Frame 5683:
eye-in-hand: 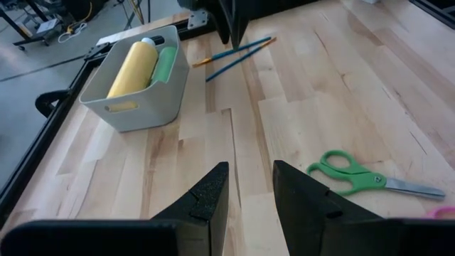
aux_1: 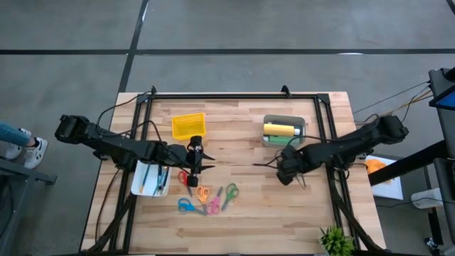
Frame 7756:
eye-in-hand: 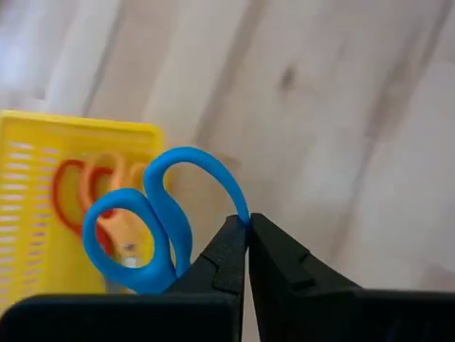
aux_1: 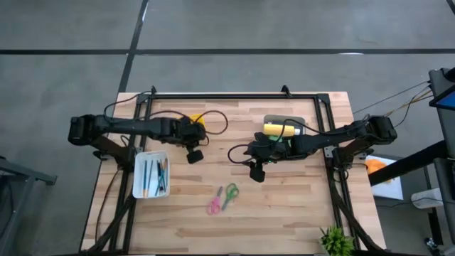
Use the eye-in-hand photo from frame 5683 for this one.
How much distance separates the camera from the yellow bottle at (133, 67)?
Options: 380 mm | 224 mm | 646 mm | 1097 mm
380 mm
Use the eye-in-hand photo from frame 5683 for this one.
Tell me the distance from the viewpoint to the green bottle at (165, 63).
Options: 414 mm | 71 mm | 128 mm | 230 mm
414 mm
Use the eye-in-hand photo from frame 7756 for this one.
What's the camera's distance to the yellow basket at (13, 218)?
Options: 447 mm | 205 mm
205 mm
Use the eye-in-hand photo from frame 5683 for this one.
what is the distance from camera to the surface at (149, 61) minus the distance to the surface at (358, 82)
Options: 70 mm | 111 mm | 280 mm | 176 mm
70 mm
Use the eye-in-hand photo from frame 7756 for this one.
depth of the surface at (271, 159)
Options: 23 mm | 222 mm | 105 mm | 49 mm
222 mm
